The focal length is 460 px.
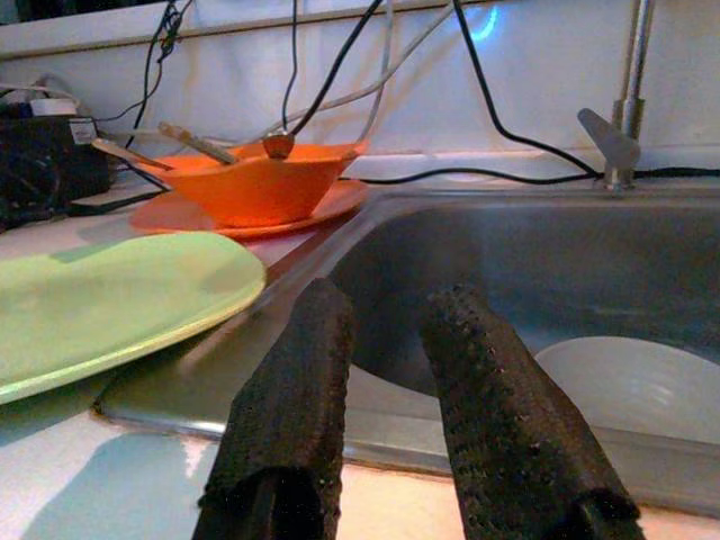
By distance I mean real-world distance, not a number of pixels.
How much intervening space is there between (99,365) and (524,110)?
48.1 centimetres

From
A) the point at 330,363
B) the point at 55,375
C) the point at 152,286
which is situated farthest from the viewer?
the point at 152,286

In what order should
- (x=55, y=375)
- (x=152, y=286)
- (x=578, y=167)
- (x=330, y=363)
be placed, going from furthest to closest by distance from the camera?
(x=578, y=167)
(x=152, y=286)
(x=55, y=375)
(x=330, y=363)

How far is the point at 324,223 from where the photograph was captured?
392 millimetres

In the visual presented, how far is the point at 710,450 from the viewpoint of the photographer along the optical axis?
0.414 feet

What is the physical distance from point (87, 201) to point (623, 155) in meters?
0.611

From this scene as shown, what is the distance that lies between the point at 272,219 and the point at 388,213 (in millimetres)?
122

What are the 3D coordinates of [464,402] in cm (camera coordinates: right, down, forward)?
(1.8, 2.4, 7.8)

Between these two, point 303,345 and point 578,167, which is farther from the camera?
point 578,167

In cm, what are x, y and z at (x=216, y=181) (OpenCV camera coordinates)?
(-10.5, -5.9, 33.0)

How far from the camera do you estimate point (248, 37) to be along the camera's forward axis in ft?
1.817

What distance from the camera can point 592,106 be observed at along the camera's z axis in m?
0.478

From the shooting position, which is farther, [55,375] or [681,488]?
[55,375]

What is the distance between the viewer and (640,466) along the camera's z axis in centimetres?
12.3

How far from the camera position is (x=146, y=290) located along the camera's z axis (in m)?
0.259

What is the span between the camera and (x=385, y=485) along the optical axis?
12.4 cm

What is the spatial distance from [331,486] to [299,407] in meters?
0.011

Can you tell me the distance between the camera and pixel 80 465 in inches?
5.50

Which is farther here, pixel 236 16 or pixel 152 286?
pixel 236 16

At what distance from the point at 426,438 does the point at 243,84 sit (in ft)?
1.789

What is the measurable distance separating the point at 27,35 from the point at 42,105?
0.142 meters

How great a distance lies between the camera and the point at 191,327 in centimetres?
18.6

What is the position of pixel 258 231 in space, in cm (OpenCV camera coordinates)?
(-8.0, -2.5, 35.0)
